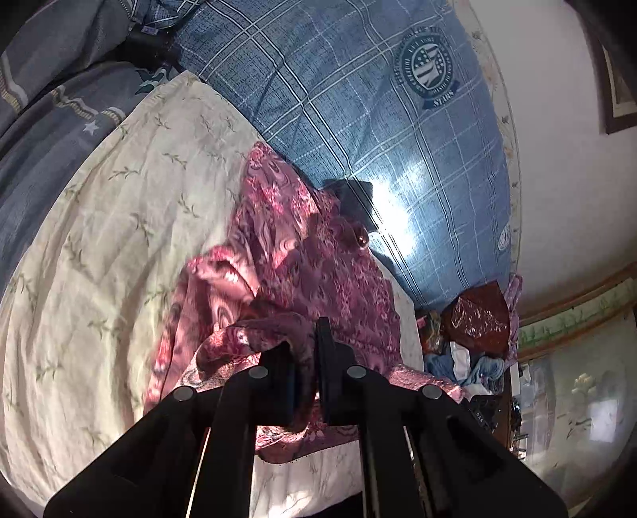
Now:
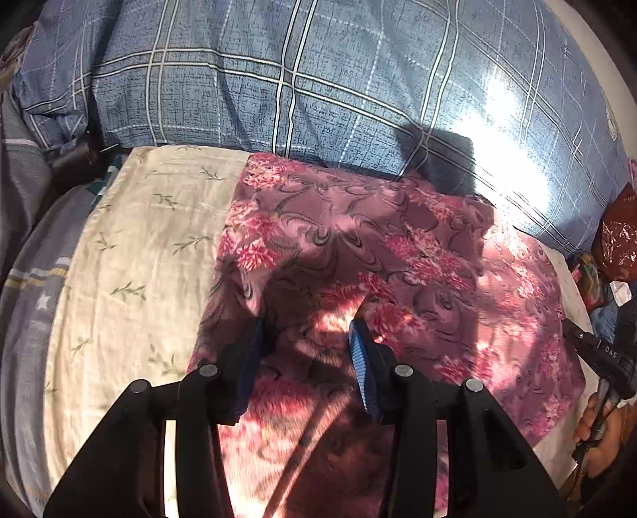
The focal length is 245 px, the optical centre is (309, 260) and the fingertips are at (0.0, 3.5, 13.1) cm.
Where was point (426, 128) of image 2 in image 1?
[353, 170]
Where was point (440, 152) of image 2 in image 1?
[354, 188]
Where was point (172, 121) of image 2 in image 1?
[223, 74]
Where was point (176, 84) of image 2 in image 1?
[247, 56]
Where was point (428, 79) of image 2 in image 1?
[374, 147]
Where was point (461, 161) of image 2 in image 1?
[363, 200]
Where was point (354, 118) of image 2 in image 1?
[319, 143]
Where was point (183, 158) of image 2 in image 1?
[217, 102]
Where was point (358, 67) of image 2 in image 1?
[342, 119]
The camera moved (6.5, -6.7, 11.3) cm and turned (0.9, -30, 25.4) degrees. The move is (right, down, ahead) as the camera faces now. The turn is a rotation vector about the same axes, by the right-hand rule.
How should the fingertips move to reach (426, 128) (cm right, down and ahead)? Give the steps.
Match in image 1: (353, 170)
Lens distortion: too large to triangulate
Depth ≈ 21.1 cm
Right of the camera ≈ 12.4 cm
Down from the camera ≈ -14.0 cm
From the fingertips = (right, down, depth) - fingertips = (12.4, -14.0, 21.1) - (0.0, 3.5, 13.1) = (12.4, -17.5, 8.0) cm
Between the fingers? no
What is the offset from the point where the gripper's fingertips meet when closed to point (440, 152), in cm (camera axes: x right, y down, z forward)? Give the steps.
Match in image 1: (354, 188)
Lens distortion: too large to triangulate
Depth ≈ 22.7 cm
Right of the camera ≈ 14.8 cm
Down from the camera ≈ -12.2 cm
From the fingertips = (right, down, depth) - fingertips = (14.8, -12.2, 22.7) - (0.0, 3.5, 13.1) = (14.8, -15.7, 9.6) cm
Between the fingers? no
